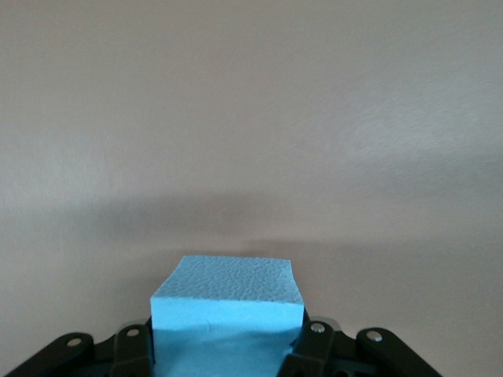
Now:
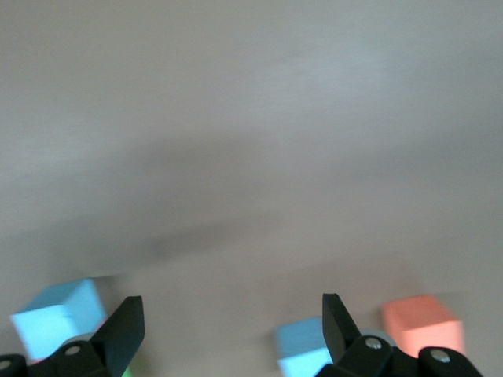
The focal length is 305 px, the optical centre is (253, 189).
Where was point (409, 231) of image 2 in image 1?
out of view
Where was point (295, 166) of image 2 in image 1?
out of view
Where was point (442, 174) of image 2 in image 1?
out of view
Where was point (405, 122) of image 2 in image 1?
out of view
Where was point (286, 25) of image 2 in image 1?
out of view
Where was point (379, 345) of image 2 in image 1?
on the gripper
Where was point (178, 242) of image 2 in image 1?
[426, 251]
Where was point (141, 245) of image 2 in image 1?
[360, 247]
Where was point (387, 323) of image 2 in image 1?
out of view
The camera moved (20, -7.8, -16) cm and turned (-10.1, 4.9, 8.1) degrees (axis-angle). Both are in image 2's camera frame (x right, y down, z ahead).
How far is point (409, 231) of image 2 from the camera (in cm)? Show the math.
In image 1: out of view, so can't triangulate
Estimated depth ≈ 39.2 cm
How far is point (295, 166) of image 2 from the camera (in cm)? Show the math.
In image 1: out of view, so can't triangulate
Estimated depth ≈ 36.8 cm
